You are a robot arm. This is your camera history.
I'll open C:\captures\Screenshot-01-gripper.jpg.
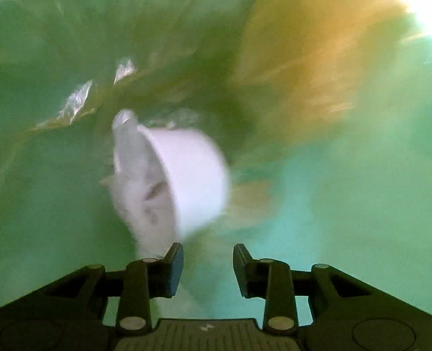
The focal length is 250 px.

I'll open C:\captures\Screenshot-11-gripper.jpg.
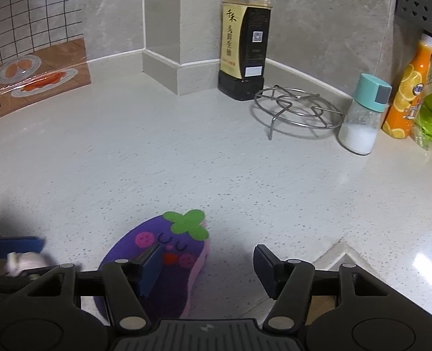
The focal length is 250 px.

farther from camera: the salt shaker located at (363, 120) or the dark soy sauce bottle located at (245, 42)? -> dark soy sauce bottle
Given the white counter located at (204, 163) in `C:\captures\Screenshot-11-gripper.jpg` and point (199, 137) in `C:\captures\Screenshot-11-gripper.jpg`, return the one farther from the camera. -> point (199, 137) in `C:\captures\Screenshot-11-gripper.jpg`
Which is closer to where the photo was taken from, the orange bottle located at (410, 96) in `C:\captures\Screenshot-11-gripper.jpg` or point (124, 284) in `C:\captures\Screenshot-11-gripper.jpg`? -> point (124, 284) in `C:\captures\Screenshot-11-gripper.jpg`
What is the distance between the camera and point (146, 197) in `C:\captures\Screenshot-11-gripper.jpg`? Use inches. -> 10.1
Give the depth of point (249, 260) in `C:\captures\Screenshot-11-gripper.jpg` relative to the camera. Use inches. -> 8.1
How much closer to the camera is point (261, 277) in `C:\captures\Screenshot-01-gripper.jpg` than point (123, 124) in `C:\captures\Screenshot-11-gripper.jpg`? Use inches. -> 11.0
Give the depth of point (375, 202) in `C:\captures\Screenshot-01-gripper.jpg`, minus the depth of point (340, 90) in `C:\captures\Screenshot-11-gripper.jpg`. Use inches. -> -7.0
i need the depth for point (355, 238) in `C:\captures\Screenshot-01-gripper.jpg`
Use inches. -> 8.5
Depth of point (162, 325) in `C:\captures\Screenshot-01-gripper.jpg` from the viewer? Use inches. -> 2.1
